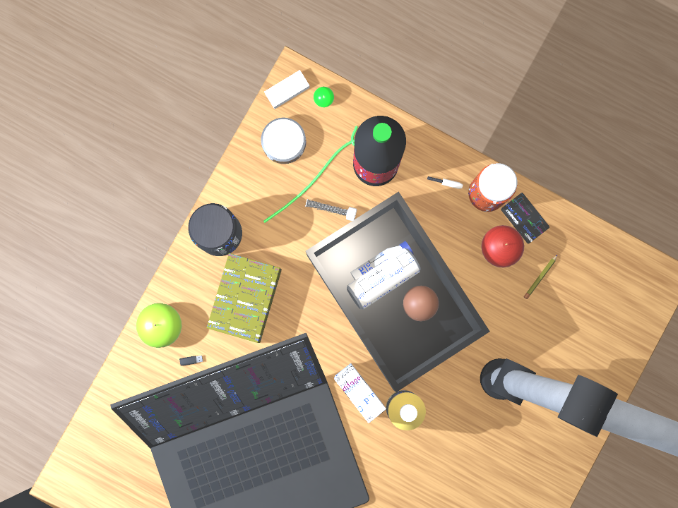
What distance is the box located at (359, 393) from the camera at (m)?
1.81 m

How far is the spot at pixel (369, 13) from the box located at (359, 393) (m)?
1.36 m

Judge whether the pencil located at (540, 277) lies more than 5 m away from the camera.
No

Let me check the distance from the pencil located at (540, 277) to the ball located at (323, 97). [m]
0.54 m

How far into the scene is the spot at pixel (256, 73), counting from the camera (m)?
2.83 m

